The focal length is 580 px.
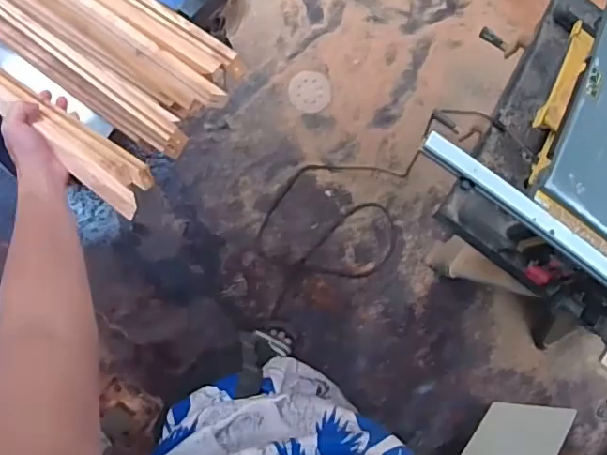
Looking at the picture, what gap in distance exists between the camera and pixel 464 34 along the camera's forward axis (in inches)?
70.33

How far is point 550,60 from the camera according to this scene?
111.9 cm

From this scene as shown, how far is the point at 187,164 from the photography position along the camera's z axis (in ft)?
5.051

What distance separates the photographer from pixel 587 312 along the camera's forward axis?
35.51 inches

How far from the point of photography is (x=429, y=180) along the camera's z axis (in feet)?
5.678

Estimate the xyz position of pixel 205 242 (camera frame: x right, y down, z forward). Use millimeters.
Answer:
(-265, 42, 1554)

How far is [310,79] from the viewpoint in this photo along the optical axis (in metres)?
1.657

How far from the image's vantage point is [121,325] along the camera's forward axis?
1.494 m

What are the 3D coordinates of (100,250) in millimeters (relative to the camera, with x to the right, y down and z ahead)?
(-536, 73, 1475)

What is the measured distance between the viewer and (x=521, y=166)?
1070mm

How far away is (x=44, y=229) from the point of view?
20.27 inches

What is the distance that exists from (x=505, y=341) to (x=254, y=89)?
1072 mm

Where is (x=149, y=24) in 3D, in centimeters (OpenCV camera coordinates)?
(-18.2, -24.3, 64.3)
